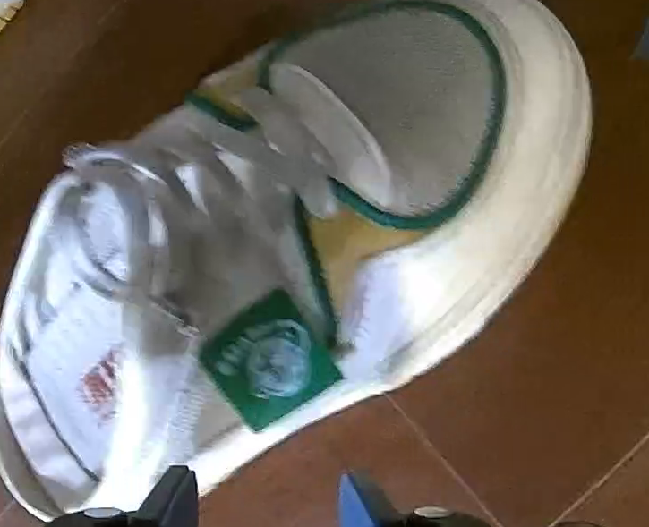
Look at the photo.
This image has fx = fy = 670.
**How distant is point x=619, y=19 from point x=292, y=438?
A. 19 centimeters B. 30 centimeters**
A

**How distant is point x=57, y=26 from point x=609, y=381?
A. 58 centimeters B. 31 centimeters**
B

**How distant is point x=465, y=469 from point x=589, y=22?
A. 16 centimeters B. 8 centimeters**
A

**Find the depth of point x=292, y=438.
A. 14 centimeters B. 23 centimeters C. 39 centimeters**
B

